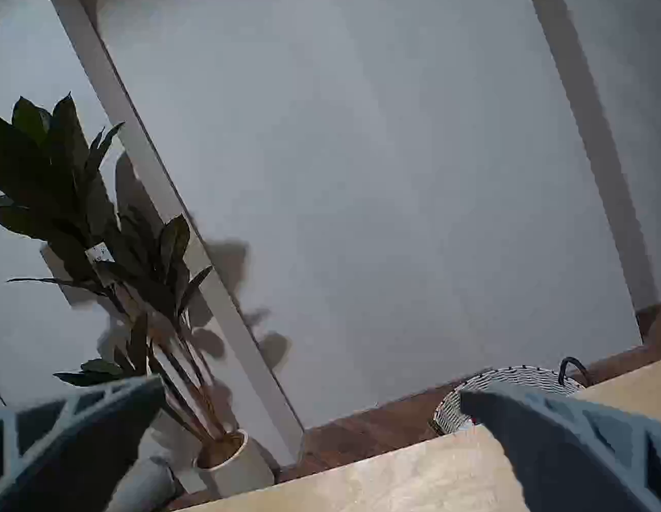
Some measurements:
- depth order the spot at pixel x=492, y=440 vs the spot at pixel x=365, y=413 - farther: The spot at pixel x=365, y=413.
- the spot at pixel x=338, y=303 depth value: 1.84 metres.
- lens-to-spot at pixel x=544, y=82 distance: 1.38 metres.
- the spot at pixel x=7, y=370 camera distance: 2.10 metres.
- closer: the spot at pixel x=506, y=28 or the spot at pixel x=214, y=237: The spot at pixel x=506, y=28.
- Euclidean the spot at pixel x=214, y=237–the spot at pixel x=338, y=303: 0.52 metres.
- distance the spot at pixel x=492, y=440 to the spot at pixel x=544, y=82: 1.24 metres.
